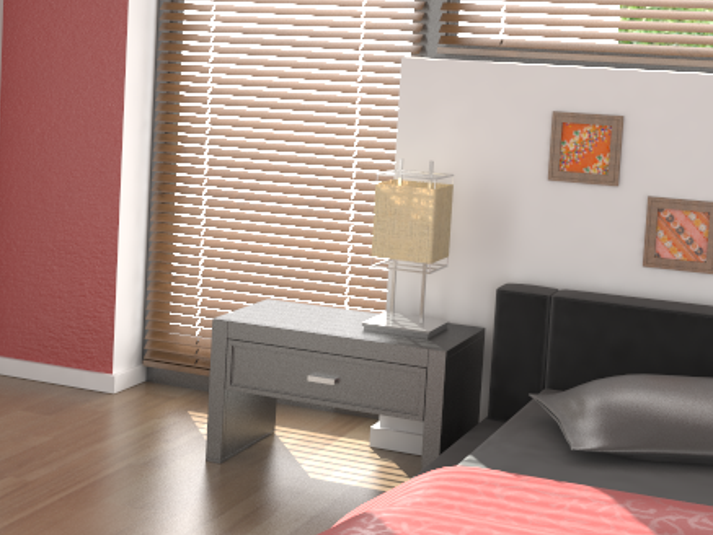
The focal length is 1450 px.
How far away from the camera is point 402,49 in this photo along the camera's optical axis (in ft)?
15.2

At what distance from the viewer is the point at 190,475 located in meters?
4.10

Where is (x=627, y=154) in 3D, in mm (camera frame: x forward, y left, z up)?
(4164, -762, 323)

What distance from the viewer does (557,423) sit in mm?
3734

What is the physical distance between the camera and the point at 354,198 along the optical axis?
475cm

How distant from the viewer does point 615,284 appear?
4.22 meters

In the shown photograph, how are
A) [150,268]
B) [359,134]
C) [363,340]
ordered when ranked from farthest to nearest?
1. [150,268]
2. [359,134]
3. [363,340]

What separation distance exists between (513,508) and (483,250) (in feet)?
4.93

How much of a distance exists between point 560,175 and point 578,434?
1015mm

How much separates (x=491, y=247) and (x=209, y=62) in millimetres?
1217

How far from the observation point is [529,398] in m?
4.16

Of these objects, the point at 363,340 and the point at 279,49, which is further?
the point at 279,49

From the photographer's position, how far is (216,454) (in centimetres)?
423

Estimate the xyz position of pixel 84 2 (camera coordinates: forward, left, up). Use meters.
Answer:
(4.81, 0.92, 0.90)

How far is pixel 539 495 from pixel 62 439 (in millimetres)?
1834

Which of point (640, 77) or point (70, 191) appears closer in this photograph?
point (640, 77)

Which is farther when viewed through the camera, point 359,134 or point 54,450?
point 359,134

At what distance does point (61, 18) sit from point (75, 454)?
1.55m

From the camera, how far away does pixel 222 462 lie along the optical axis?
167 inches

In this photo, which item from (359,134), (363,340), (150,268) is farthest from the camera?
(150,268)

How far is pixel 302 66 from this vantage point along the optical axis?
15.6 feet

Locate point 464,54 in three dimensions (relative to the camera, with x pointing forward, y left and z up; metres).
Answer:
(4.56, -0.34, 0.67)

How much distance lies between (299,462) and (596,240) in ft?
3.54
